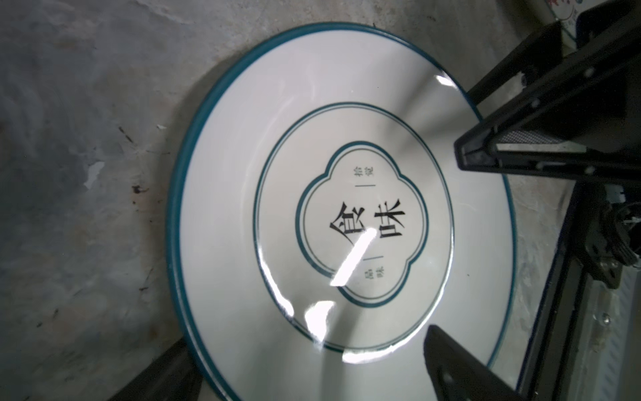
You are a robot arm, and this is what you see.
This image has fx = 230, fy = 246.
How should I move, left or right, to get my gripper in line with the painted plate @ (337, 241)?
right
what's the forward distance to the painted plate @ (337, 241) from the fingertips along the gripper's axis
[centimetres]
3.7 centimetres
